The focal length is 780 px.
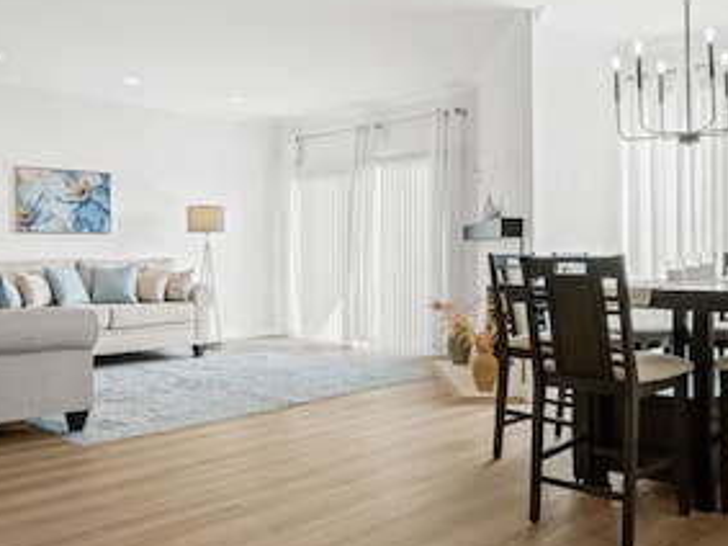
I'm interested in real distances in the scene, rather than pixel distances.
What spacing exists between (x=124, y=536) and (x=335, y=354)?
502 centimetres

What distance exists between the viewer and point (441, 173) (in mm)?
7698

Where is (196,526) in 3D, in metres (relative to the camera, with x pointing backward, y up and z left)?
(-2.66, -0.89, 0.59)

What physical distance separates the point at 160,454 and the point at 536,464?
187cm

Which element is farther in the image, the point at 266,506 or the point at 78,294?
the point at 78,294

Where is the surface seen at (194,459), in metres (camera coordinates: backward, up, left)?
(-3.58, -0.88, 0.80)

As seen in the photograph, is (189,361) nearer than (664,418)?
No

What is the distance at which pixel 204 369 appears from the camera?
6.47 meters

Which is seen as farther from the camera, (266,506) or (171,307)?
(171,307)

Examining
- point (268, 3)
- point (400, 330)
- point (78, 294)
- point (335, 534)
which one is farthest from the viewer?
point (400, 330)

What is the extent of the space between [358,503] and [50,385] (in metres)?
1.98

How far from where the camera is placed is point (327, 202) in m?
8.90

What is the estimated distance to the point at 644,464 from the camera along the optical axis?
2.79 meters

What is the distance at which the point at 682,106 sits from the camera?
5790mm

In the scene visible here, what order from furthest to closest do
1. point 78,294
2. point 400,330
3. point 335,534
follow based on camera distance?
point 400,330 > point 78,294 > point 335,534

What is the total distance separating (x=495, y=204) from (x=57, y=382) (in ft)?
12.3

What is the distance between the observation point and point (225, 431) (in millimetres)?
4190

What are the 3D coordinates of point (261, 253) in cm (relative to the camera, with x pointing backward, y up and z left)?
(-918, 21, 123)

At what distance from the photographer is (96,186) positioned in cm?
774

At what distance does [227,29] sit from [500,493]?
3970 millimetres

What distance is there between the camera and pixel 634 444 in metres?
2.52

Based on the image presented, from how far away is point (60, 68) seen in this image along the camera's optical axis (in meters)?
6.72

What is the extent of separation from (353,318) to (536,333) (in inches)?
216
